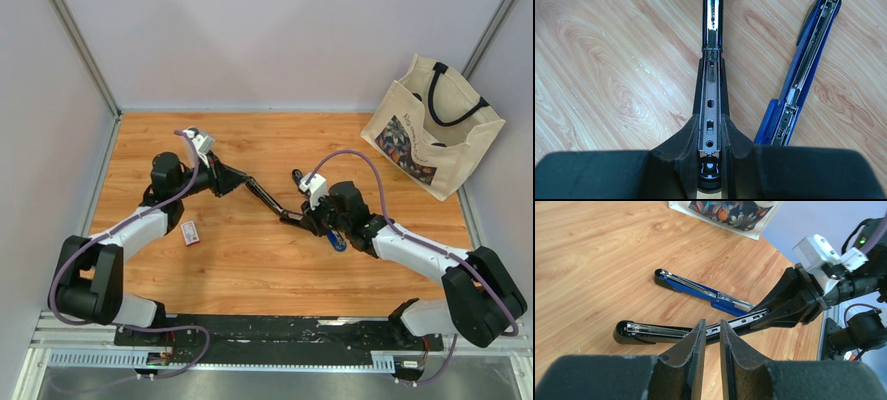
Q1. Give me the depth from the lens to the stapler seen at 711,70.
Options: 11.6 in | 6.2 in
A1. 6.2 in

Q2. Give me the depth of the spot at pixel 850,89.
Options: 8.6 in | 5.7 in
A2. 8.6 in

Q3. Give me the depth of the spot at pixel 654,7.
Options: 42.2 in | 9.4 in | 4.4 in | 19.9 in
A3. 9.4 in

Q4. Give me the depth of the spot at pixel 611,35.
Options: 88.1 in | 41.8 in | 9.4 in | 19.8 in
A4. 9.4 in

